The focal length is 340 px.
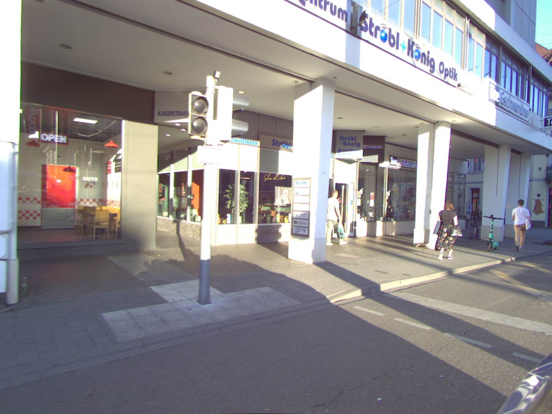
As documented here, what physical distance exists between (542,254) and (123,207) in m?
13.8

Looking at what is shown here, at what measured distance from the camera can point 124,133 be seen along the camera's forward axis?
8.39 m

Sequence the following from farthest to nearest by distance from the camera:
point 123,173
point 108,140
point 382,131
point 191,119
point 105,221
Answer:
1. point 382,131
2. point 108,140
3. point 105,221
4. point 123,173
5. point 191,119

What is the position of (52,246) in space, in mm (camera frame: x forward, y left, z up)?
(7569, 5040, -855)

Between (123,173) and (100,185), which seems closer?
(123,173)

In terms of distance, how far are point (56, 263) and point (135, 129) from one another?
3.65 metres

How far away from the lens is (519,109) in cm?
1322

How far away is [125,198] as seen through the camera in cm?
852

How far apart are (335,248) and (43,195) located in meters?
9.82

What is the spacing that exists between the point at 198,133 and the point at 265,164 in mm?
6670

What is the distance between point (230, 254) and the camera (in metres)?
8.56

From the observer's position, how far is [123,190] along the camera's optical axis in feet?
27.9

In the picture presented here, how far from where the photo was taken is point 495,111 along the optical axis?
11736mm

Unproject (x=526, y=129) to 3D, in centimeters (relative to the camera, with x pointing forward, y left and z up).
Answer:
(1389, -993, 295)

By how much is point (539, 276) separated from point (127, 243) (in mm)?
9804

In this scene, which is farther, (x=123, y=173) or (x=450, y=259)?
(x=450, y=259)

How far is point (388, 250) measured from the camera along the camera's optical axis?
34.6ft

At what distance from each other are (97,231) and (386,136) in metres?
11.3

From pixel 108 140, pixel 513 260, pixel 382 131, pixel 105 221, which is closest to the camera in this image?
pixel 105 221

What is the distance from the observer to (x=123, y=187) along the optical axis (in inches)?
333

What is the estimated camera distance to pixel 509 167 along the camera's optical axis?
15394mm

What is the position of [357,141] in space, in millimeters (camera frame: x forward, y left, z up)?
(13417, -3158, 2461)

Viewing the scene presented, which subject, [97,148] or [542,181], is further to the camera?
[542,181]
